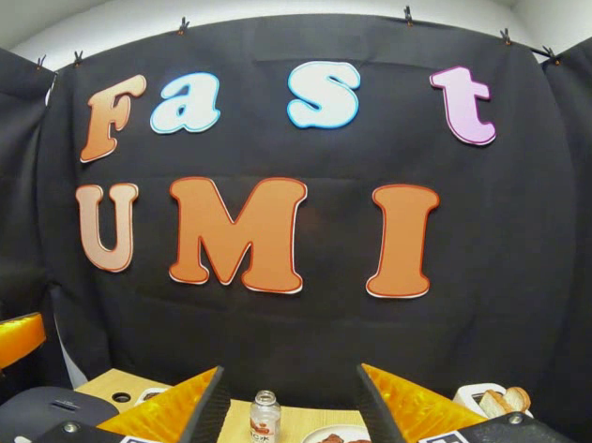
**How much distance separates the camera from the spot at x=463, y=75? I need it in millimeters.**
664

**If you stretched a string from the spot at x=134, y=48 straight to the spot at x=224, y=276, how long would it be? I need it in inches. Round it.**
37

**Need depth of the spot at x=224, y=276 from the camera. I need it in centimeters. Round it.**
72

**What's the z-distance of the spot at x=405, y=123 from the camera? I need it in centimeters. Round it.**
68

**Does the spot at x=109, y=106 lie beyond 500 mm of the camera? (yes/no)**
Yes

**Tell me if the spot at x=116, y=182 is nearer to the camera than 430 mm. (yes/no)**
No

